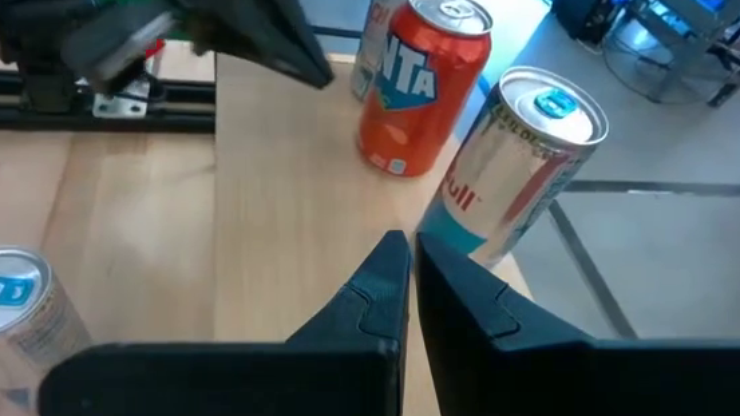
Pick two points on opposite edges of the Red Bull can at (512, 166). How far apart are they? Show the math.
Actual size: about 4.8 cm
Endpoints: (465, 140), (559, 192)
Size in pixels = sqrt((559 - 465)^2 + (192 - 140)^2) = 107 px
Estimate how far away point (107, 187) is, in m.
0.42
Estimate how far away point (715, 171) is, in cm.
238.5
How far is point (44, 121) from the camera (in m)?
0.44
